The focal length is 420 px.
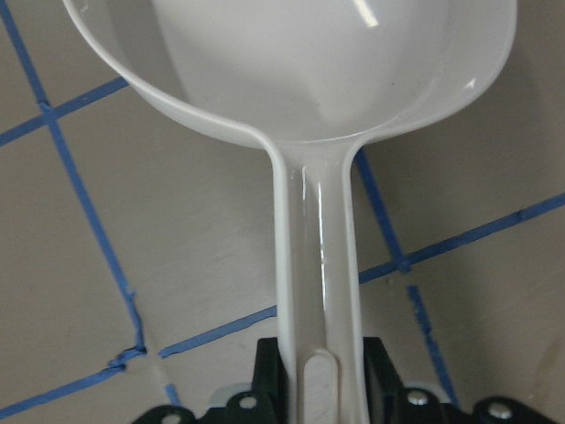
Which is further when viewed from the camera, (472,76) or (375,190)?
(375,190)

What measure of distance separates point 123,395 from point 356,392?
13.35 inches

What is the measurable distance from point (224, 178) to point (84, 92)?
0.473ft

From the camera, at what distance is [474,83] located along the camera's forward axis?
19.7cm

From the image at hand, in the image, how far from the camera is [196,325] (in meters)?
0.393

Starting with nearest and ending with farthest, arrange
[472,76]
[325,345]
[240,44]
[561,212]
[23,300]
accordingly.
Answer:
1. [325,345]
2. [472,76]
3. [240,44]
4. [561,212]
5. [23,300]

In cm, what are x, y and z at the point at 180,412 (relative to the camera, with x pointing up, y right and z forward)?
(-5.1, -2.6, 10.7)

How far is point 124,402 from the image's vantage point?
1.334ft

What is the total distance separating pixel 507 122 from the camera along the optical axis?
350 mm

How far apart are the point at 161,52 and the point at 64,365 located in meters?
0.327

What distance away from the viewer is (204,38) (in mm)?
239

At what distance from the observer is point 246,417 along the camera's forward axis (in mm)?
106

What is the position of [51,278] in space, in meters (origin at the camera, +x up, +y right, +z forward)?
(-0.062, -0.215, 0.397)

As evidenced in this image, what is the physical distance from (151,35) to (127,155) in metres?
0.174

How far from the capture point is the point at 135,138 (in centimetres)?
37.6

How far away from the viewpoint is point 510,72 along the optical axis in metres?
0.345

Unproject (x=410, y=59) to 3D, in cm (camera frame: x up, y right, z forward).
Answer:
(8.6, 7.2, 23.9)

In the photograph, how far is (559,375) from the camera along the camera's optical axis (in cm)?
37.3

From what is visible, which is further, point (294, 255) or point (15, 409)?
point (15, 409)

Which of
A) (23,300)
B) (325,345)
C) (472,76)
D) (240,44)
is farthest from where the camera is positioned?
(23,300)

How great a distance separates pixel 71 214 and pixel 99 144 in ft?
0.229

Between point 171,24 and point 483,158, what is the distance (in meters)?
0.266

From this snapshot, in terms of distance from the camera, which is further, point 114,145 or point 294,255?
point 114,145
